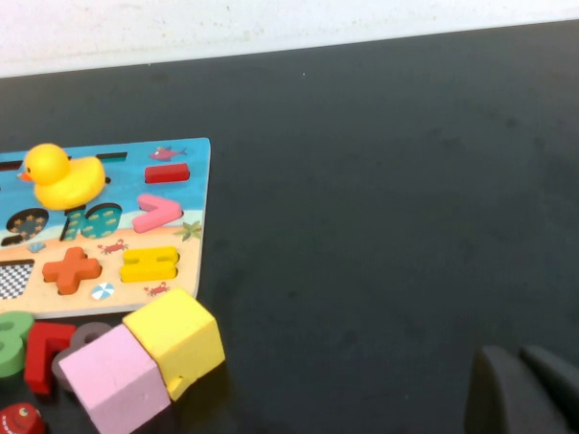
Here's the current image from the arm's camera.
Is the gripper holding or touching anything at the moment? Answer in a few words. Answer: Nothing that can be seen
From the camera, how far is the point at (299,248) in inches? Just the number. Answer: 13
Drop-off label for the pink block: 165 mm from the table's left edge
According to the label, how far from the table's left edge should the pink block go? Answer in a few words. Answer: 165 mm
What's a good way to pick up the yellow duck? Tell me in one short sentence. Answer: Grip it gently around the body and lift it straight up.
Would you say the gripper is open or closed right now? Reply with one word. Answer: Unclear
